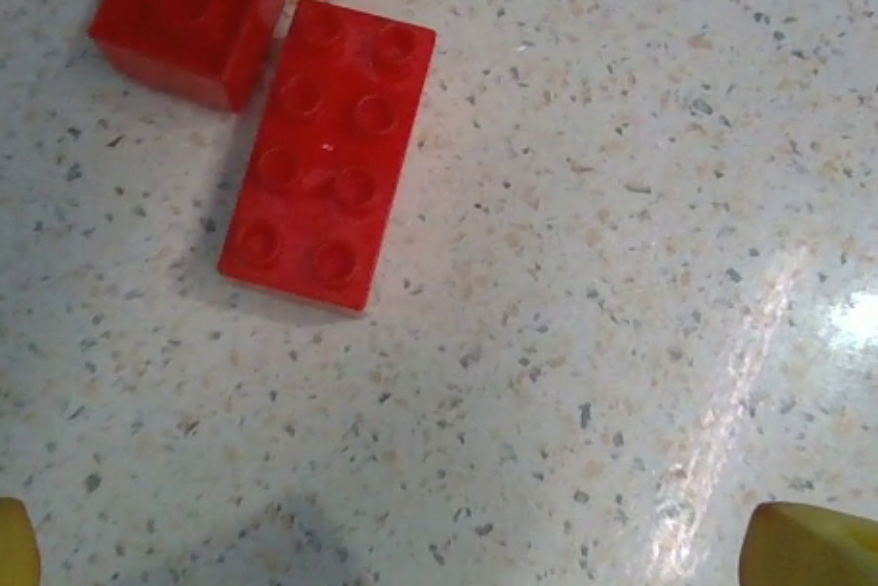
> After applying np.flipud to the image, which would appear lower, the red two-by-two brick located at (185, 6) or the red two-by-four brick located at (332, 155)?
The red two-by-two brick
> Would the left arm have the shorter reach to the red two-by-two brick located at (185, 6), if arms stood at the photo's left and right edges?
Yes
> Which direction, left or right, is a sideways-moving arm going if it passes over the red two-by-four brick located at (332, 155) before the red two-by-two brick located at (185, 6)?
Left
